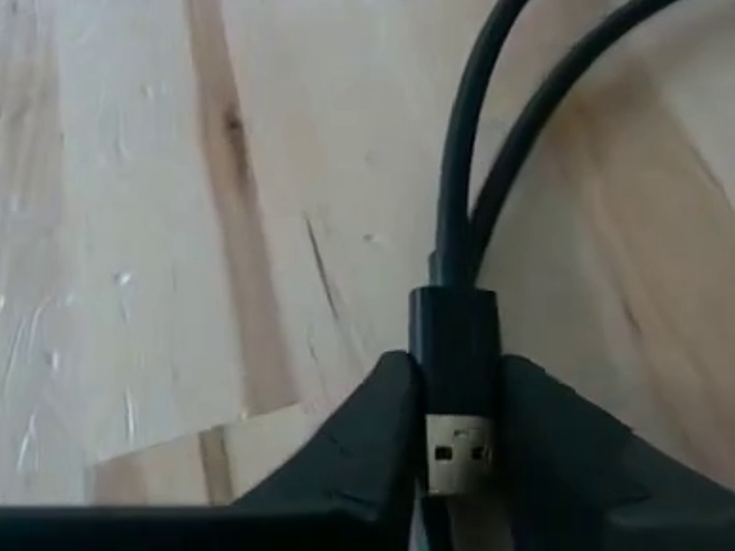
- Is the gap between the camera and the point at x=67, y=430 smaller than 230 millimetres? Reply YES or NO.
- YES.
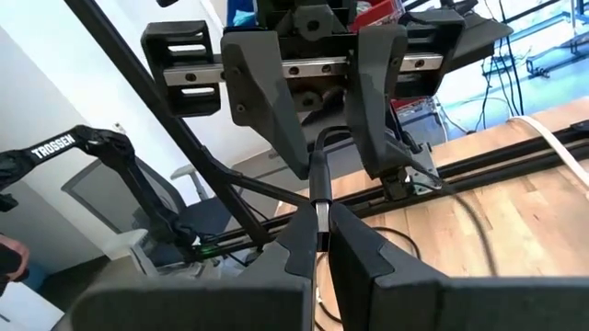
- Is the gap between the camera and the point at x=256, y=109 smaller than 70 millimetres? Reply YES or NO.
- NO.
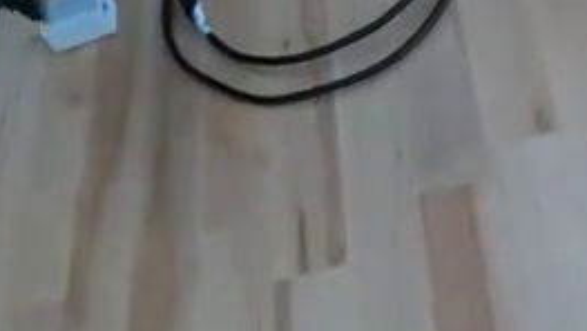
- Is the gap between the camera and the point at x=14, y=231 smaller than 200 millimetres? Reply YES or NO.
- NO.
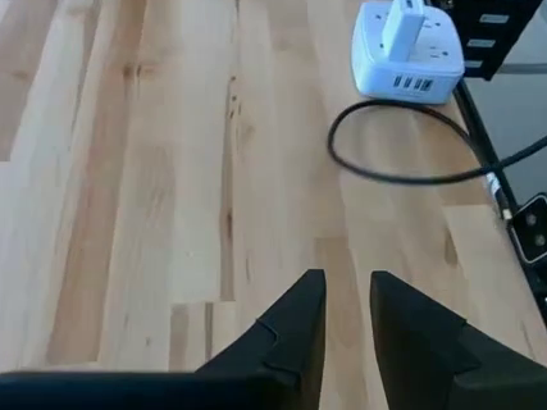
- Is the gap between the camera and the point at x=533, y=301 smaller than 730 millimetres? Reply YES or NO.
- YES.
